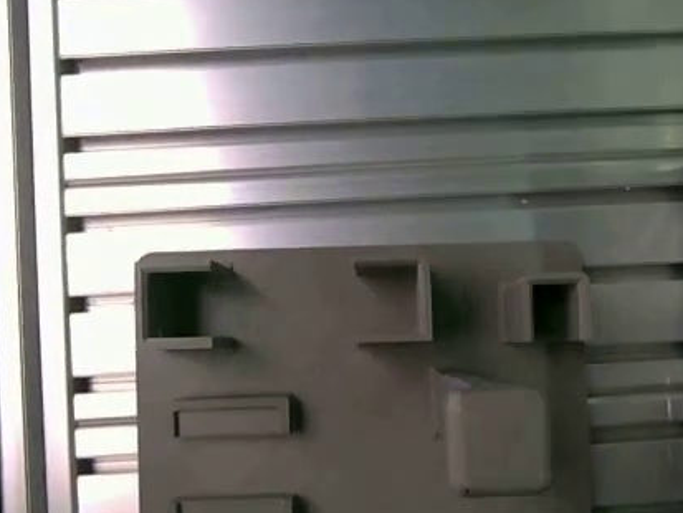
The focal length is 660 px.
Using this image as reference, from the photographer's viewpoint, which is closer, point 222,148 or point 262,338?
point 262,338

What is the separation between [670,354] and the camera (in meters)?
0.313

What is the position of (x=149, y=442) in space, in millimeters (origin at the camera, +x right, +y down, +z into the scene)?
(-91, 89, 312)

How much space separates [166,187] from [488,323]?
0.172m

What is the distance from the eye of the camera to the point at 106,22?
347 mm

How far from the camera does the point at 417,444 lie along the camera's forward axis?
1.002 feet

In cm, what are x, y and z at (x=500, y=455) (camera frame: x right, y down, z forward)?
(4.3, 5.4, 17.0)

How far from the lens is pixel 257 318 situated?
1.039 feet

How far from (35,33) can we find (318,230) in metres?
0.172

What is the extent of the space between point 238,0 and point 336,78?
6.3 centimetres

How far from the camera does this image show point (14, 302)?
33.0 cm

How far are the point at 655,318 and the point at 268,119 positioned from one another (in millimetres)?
216

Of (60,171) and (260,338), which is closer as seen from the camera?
(260,338)

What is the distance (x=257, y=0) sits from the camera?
1.130 ft

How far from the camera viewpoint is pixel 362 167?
331 millimetres

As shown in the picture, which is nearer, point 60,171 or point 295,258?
point 295,258

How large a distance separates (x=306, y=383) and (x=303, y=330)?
1.00 inches

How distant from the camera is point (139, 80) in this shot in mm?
343

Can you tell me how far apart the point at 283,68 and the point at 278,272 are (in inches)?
4.05

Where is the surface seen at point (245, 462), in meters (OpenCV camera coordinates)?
(-0.046, 0.098, 0.308)

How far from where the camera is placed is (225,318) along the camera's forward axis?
1.044ft
